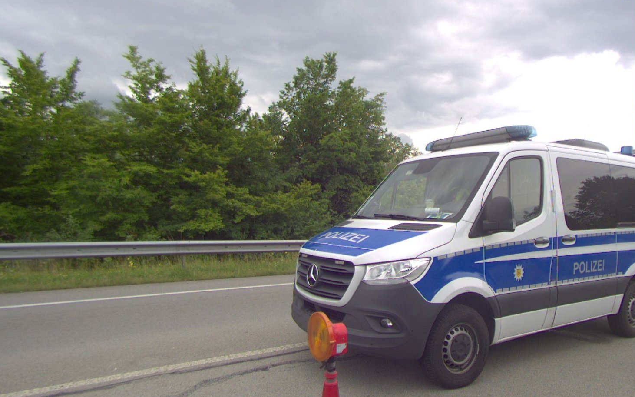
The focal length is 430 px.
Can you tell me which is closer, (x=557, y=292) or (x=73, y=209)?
(x=557, y=292)

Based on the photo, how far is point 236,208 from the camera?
14896mm

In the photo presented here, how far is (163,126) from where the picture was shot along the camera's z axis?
50.7 feet

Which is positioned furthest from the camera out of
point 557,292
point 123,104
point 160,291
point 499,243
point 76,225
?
point 123,104

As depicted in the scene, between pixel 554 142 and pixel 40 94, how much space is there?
14.2 m

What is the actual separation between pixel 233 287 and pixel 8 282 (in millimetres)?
3952

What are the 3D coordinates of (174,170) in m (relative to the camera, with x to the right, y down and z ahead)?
(-4.87, -0.90, 15.33)

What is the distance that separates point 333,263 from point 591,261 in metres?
3.06

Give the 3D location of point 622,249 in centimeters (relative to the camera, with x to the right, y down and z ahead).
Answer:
(378, 60, 496)

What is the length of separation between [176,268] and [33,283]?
2563 millimetres

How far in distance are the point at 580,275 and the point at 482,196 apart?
1458 mm

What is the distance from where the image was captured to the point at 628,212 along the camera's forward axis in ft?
17.8

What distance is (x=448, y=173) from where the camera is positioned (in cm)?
570

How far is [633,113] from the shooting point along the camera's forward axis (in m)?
7.72

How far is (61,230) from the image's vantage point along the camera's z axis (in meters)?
13.3

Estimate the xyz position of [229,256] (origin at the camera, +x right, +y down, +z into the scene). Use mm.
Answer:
(-2881, 1863, 14465)

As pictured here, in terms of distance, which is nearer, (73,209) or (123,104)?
(73,209)

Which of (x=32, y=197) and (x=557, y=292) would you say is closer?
(x=557, y=292)

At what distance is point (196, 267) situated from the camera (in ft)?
36.5

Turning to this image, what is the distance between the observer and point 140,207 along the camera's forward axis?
684 inches

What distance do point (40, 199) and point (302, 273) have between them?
1552 centimetres

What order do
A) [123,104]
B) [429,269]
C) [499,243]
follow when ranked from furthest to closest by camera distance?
[123,104] > [499,243] > [429,269]

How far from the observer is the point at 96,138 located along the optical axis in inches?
656
